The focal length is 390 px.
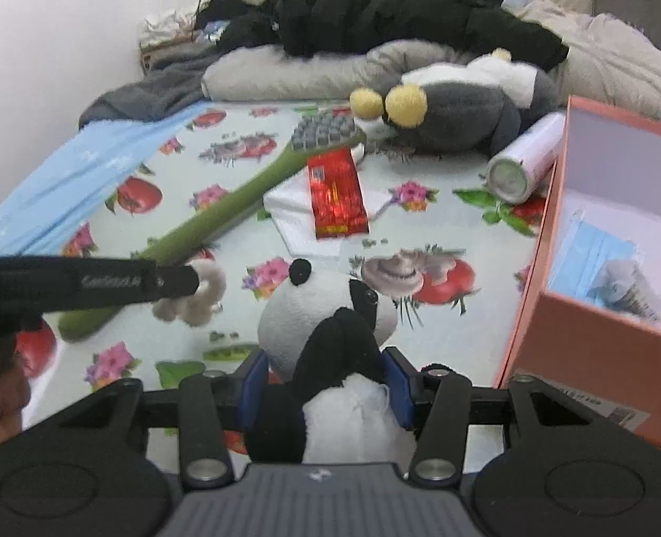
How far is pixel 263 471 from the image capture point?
0.201 feet

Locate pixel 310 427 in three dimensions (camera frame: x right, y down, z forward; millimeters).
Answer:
(-7, 53, 122)

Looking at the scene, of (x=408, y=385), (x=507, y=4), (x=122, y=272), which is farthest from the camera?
(x=507, y=4)

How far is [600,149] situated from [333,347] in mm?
416

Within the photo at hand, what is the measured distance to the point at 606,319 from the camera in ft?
0.463

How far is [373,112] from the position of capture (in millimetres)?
494

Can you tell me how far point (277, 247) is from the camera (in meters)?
0.396

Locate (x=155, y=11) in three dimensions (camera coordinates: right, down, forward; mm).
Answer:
(-891, -1323, 1539)

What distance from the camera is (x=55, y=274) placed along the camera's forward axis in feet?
0.352

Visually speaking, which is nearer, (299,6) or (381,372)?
(381,372)

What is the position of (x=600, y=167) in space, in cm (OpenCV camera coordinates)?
(32.2, -11.9, 37.2)

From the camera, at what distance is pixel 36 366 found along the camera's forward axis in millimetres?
282

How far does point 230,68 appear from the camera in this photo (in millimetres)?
753

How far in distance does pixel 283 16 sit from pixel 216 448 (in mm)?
823

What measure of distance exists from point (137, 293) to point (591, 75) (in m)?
0.795

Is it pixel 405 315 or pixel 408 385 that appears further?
pixel 405 315

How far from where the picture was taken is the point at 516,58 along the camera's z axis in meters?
0.530

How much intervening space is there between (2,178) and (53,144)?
0.276 m

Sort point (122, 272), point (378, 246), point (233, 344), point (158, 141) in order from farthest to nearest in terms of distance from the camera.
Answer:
1. point (158, 141)
2. point (378, 246)
3. point (233, 344)
4. point (122, 272)

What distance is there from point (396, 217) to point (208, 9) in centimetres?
180.9

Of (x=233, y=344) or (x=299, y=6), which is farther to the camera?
(x=299, y=6)

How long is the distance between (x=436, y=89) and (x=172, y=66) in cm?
84.1

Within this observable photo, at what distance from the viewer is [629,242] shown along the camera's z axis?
330mm
